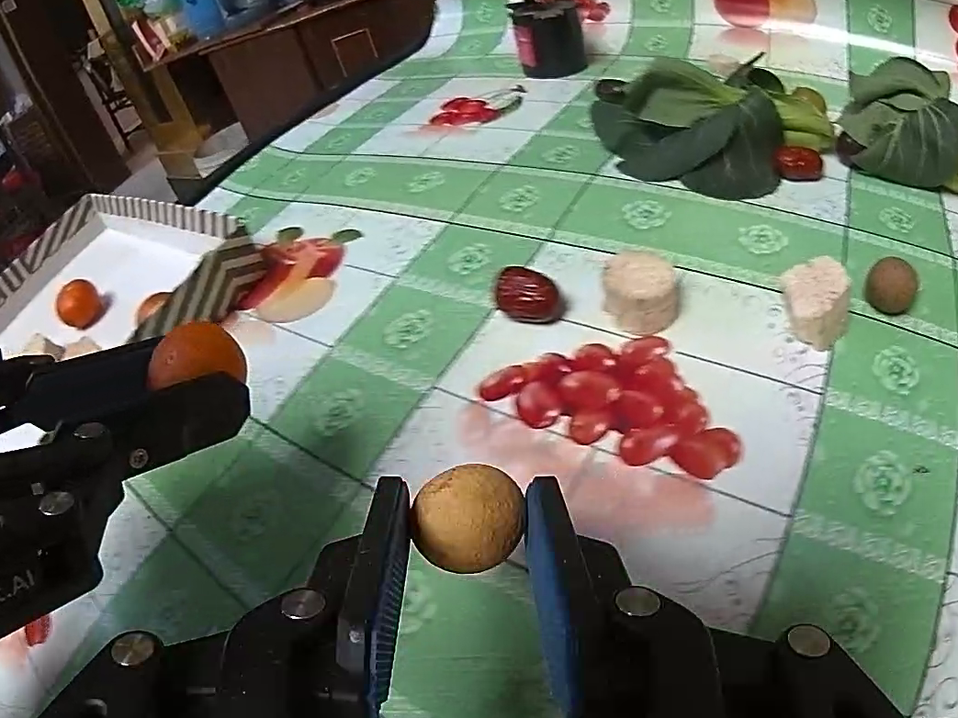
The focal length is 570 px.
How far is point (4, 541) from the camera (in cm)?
6.8
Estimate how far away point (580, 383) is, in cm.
20.0
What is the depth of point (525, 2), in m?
0.390
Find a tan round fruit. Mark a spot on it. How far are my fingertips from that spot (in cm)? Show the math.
Where the fingertips would meet: at (460, 509), depth ≈ 12.9 cm
Tan round fruit: at (468, 518), depth ≈ 11.0 cm
Ahead = object depth - fingertip depth = 11.0 - 12.9 = -1.9 cm
Right of the fingertips ≈ 0.2 cm
Down from the fingertips ≈ -0.4 cm
Straight-line distance = sqrt(ahead^2 + right^2 + down^2) = sqrt((-1.9)^2 + 0.2^2 + (-0.4)^2) = 2.0 cm
